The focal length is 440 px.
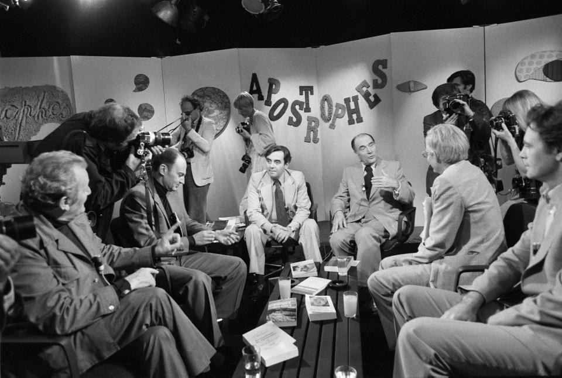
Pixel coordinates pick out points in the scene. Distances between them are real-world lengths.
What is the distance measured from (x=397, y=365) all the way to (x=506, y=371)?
422 mm

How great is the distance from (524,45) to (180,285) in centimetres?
476

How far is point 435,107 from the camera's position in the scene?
5.44 meters

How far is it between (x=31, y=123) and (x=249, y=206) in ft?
11.2

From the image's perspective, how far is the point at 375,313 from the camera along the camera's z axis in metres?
3.27

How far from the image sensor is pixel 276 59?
5.90 m

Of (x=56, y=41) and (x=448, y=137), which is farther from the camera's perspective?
(x=56, y=41)

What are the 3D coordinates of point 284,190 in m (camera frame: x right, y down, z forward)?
(0.03, 0.01, 4.17)

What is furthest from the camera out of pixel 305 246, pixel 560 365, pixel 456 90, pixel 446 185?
pixel 456 90

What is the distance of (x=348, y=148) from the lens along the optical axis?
5.95 metres

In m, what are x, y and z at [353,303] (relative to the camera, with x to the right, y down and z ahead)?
(0.37, 0.58, 2.26)

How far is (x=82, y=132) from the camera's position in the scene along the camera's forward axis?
271cm

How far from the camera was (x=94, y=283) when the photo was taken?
2.07m

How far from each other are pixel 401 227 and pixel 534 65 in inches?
117

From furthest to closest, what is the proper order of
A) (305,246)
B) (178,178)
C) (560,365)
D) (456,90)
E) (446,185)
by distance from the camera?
(456,90)
(305,246)
(178,178)
(446,185)
(560,365)

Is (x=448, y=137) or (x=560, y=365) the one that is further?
(x=448, y=137)

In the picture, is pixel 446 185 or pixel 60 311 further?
pixel 446 185

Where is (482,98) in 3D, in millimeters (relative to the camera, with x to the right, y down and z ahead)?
(2414, -1093, 5340)

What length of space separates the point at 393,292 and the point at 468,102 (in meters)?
2.69

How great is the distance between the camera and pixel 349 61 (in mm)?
5758

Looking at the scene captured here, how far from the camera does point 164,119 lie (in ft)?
20.0

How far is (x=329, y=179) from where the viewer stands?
611 cm

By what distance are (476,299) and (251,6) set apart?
4.29m
